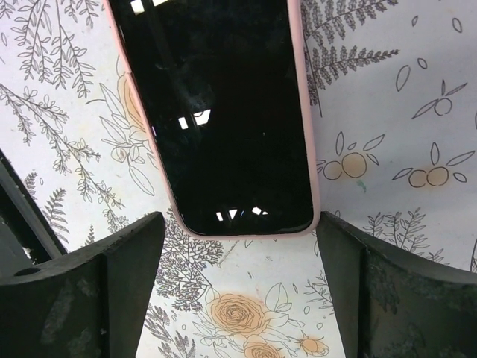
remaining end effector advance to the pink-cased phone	3.1cm
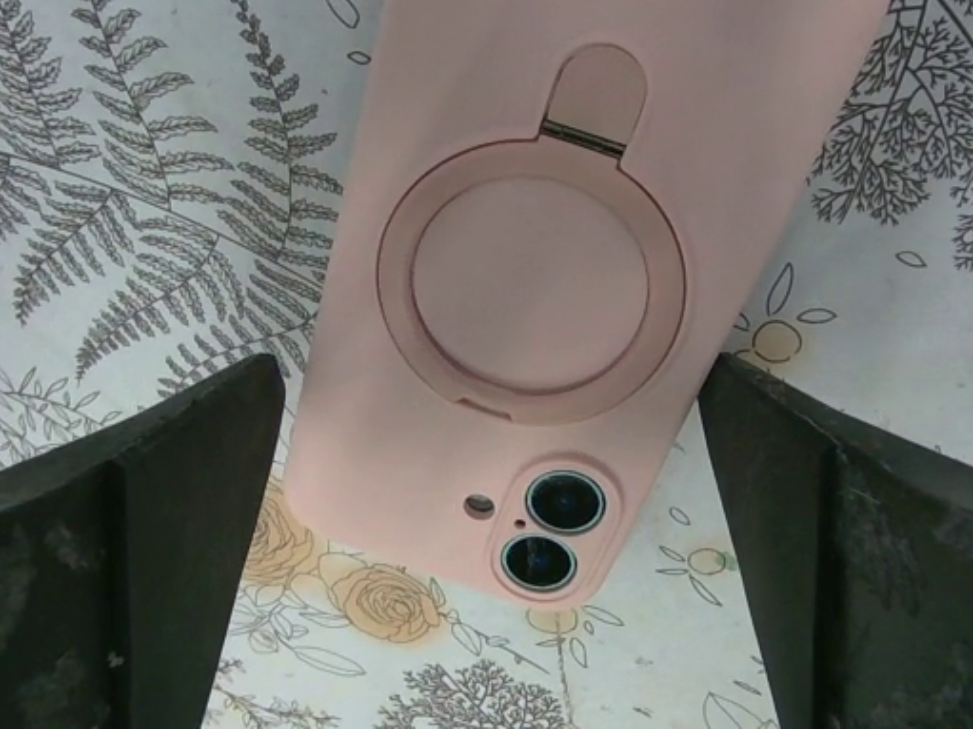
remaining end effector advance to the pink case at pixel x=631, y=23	2.3cm
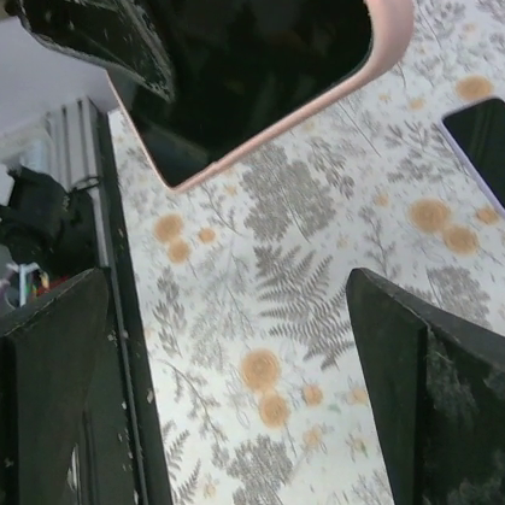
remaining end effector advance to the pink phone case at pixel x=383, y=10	1.1cm
